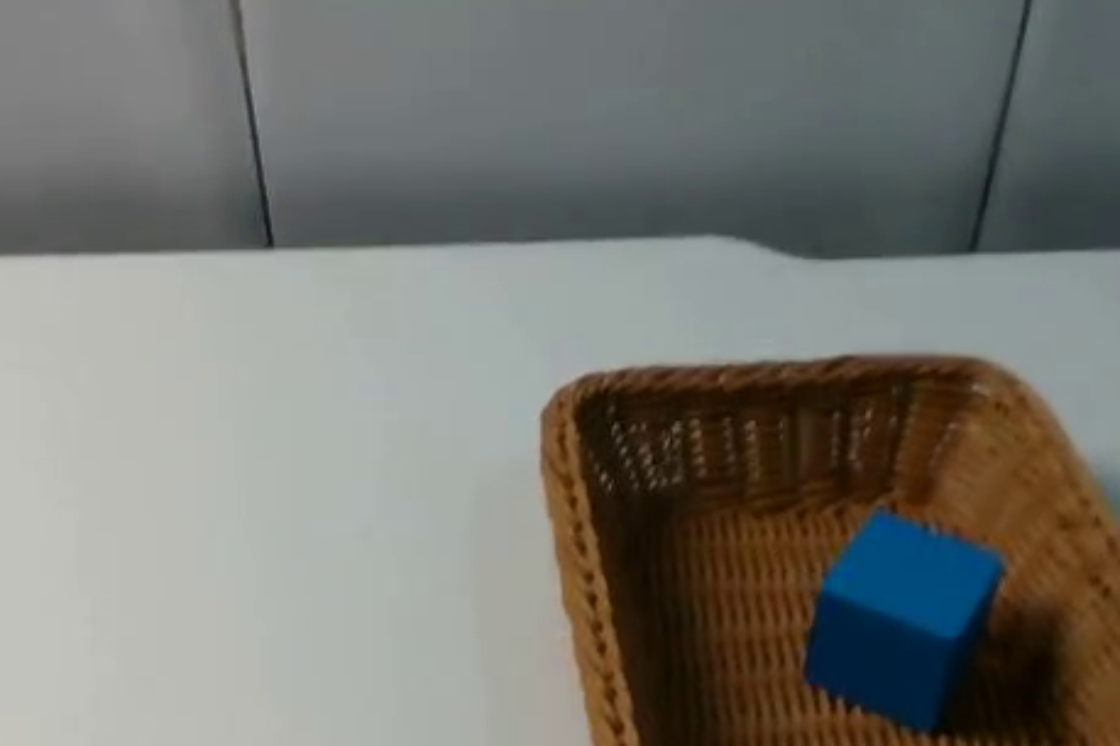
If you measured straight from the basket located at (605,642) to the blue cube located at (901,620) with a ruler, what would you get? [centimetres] 10.1 centimetres
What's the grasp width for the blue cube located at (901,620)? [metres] 0.053 metres
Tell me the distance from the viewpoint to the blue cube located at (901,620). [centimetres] 50.8 centimetres
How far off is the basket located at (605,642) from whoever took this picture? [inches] 19.7 inches
